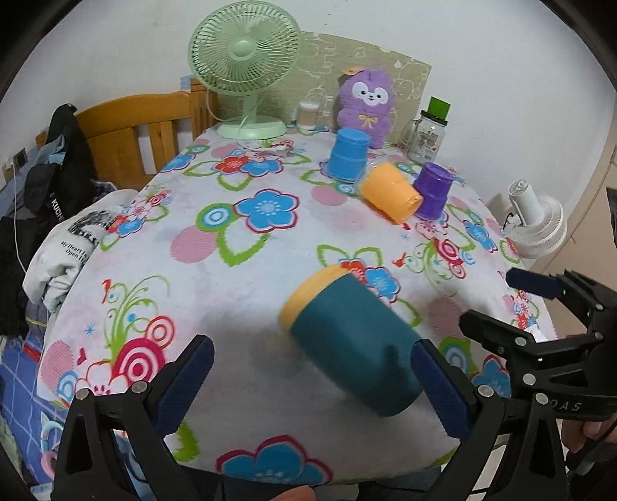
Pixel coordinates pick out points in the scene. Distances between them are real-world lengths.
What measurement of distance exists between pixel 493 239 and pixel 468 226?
67 millimetres

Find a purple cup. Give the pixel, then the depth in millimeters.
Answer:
(434,191), 306 millimeters

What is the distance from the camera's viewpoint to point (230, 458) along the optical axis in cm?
11.8

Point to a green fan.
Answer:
(245, 62)

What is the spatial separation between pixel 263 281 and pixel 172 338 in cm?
10.0

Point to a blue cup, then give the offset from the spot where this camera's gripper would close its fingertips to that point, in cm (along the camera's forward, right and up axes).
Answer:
(347,154), offset (20.4, 5.7, 21.2)

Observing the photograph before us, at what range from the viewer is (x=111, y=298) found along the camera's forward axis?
6.93 inches

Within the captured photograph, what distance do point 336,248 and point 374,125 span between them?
0.409 m

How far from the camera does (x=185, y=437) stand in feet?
0.393

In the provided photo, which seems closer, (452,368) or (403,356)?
(452,368)

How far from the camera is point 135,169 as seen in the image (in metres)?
0.609

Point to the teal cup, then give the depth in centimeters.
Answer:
[355,343], 13.9 centimeters

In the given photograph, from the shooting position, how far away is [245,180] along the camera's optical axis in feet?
1.105

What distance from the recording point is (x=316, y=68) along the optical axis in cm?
45.4

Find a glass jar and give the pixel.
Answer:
(428,135)

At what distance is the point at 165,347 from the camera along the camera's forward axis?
162 millimetres

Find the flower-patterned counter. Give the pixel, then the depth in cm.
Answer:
(231, 278), 21.9 cm

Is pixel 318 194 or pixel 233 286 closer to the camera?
pixel 233 286

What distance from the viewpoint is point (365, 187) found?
309 mm

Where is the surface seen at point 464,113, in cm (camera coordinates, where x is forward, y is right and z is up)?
(49.4, 47.0, 47.8)

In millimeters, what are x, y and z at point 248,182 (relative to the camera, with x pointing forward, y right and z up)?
(333, -93, 130)

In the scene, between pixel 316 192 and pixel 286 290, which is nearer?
pixel 286 290

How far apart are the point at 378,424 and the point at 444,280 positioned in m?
0.190
